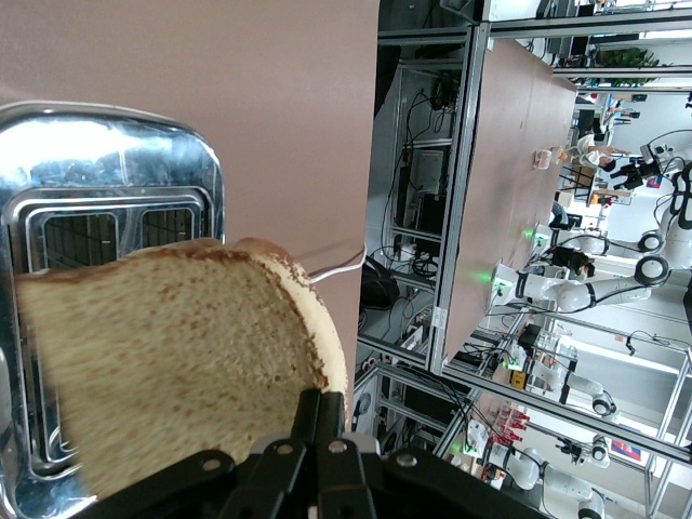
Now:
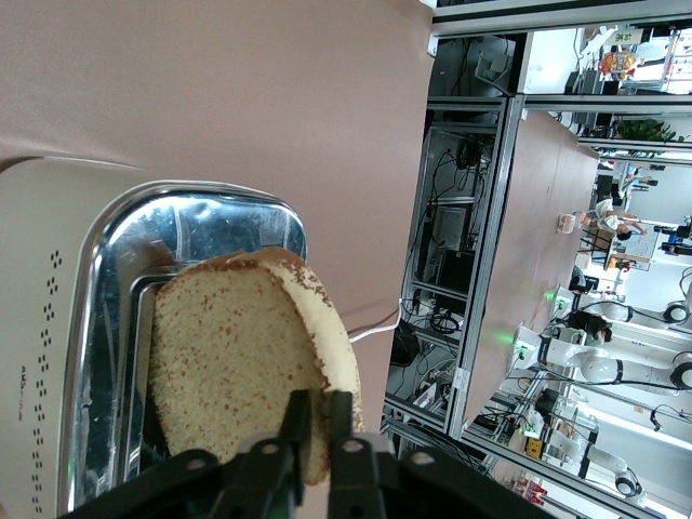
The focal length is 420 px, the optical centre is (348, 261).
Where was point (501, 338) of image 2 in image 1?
[478, 277]
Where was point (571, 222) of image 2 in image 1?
[547, 157]
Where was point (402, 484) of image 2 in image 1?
on the gripper
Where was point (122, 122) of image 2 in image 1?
[24, 58]
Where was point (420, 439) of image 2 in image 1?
[408, 379]
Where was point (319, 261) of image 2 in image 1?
[271, 202]
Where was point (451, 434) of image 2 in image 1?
[432, 369]
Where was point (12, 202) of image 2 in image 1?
out of view
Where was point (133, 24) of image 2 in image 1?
out of view
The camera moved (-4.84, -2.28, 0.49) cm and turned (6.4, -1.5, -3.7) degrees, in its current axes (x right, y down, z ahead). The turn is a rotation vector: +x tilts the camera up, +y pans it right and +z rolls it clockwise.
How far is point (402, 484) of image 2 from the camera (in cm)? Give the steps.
In image 1: it moves with the camera, so can't triangulate
Estimated depth ~ 10.7 cm
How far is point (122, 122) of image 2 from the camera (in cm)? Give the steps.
In image 1: (24, 58)
Lens distortion: small
Corrected for the turn = (24, 58) rotated by (-6.4, 1.5, 3.7) degrees = (67, 98)
Disparity in x = 67 - 122 = -55 px
Pixels from centre = 67 - 348 = -281 px
Depth = (focal length * move right - pixels from centre * move ahead) / disparity = (420 * (-4.84) - (-281) * 0.49) / (-55) = (-2032.8 - (-137.69)) / (-55) = -1895.11 / (-55) = 34.5 cm
